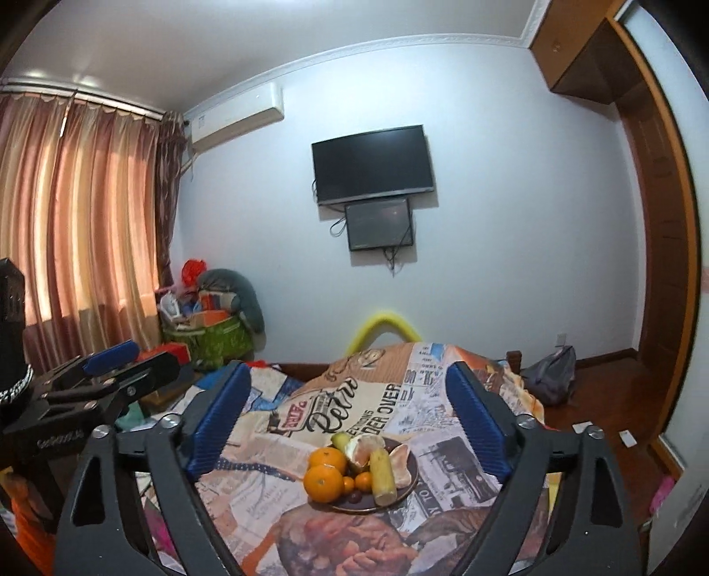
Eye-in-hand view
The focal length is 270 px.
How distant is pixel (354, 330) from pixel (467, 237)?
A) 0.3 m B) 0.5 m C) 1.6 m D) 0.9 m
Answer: D
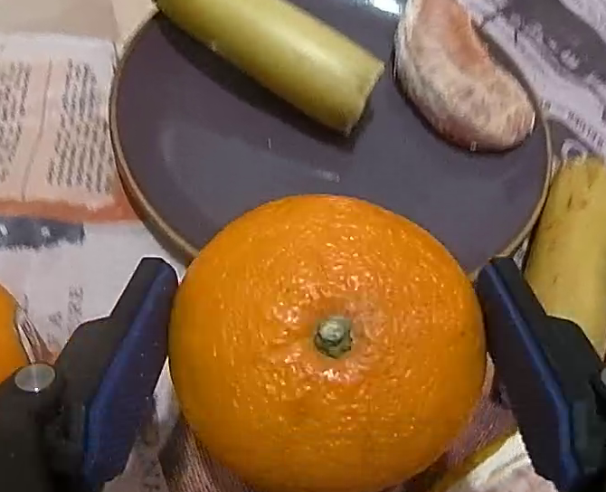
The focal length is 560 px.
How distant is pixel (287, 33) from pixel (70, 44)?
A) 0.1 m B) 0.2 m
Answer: A
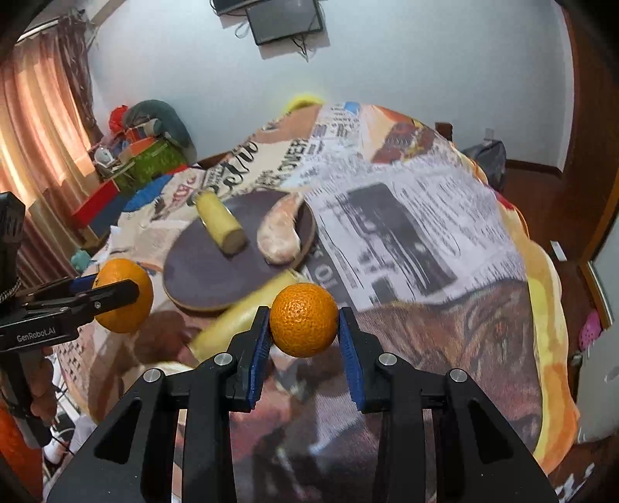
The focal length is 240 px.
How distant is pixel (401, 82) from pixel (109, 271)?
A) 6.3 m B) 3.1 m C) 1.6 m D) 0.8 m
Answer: C
